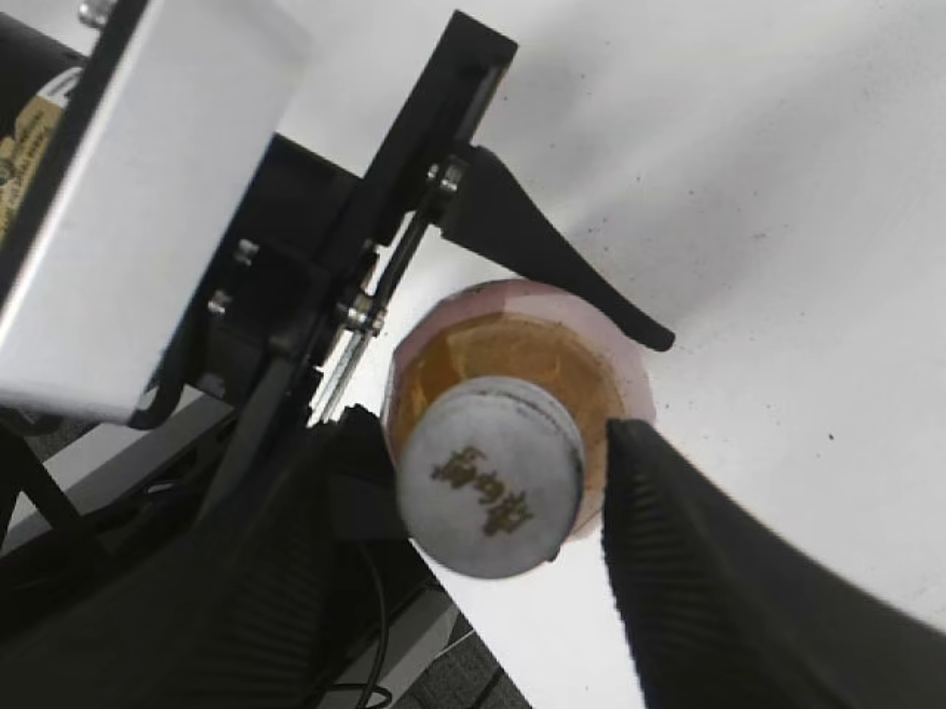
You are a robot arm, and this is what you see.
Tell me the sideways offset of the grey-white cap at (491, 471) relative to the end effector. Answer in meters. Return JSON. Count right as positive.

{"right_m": 0.003}

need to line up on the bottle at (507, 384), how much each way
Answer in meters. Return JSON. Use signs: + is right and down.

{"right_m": 0.007, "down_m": -0.014}

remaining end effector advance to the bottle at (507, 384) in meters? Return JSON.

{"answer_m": 0.006}

